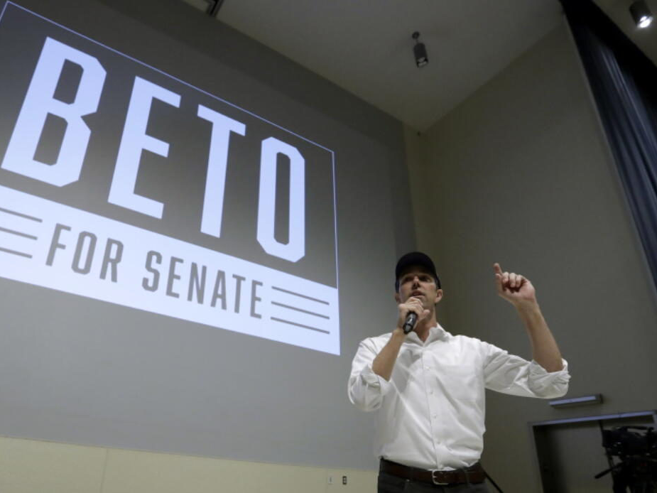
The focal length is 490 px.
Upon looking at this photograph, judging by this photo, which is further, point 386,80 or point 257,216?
point 386,80

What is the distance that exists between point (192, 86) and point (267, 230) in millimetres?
1146

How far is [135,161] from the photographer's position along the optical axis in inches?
109

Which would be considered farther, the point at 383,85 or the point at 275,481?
the point at 383,85

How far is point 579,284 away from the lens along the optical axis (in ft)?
11.7

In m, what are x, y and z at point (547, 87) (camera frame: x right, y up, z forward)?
(1.83, 1.34, 4.33)

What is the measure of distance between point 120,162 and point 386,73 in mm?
2872

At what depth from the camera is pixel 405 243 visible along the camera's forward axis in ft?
14.1

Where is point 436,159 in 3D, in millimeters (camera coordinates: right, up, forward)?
(1090, 889, 5146)

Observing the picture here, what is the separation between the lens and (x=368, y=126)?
15.3 feet

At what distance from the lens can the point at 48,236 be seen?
226cm

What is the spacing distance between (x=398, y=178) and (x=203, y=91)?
2003 millimetres

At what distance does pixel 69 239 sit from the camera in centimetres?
232

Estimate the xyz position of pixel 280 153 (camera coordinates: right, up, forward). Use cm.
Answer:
(-36, 67, 357)

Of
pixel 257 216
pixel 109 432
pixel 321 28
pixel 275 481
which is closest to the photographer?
pixel 109 432

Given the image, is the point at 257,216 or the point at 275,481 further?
the point at 257,216

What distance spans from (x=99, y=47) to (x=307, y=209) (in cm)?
169

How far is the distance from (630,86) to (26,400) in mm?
4751

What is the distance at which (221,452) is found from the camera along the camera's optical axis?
247 centimetres

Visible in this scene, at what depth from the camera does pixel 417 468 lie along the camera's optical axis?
128 cm

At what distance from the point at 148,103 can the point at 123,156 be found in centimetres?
47

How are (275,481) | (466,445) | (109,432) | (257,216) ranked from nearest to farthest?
(466,445) → (109,432) → (275,481) → (257,216)

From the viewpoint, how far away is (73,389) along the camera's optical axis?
214 centimetres
